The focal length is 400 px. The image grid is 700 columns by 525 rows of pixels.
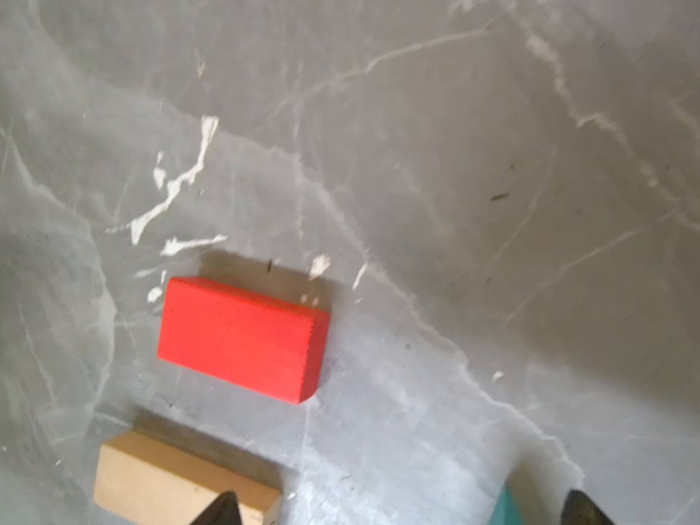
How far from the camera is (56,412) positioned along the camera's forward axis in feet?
0.623

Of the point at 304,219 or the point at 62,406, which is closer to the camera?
the point at 304,219

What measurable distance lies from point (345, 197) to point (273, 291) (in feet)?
0.144

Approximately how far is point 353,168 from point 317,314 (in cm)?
5.1

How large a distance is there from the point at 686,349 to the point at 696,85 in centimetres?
7.5

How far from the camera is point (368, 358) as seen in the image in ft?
0.475

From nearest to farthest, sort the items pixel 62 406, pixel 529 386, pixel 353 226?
pixel 529 386 → pixel 353 226 → pixel 62 406

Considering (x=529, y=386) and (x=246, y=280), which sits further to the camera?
(x=246, y=280)

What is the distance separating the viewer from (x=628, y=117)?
0.121 metres

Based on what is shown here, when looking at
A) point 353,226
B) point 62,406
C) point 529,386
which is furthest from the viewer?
point 62,406

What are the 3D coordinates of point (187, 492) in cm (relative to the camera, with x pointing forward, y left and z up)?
(15.1, 6.0, -8.0)

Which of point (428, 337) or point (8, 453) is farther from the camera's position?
point (8, 453)

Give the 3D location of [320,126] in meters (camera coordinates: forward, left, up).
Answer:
(0.153, 0.010, 0.047)

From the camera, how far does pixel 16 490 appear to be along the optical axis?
197 millimetres

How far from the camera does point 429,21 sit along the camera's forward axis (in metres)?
0.141

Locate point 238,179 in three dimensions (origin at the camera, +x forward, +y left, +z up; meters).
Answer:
(0.163, 0.043, 0.030)

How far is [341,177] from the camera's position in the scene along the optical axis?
0.150m

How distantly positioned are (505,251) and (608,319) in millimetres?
38

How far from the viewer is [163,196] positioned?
17.4 centimetres

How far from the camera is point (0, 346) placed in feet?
0.656

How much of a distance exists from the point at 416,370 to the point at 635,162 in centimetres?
9.5

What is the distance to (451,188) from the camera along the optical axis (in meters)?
0.137

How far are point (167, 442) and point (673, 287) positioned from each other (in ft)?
0.643
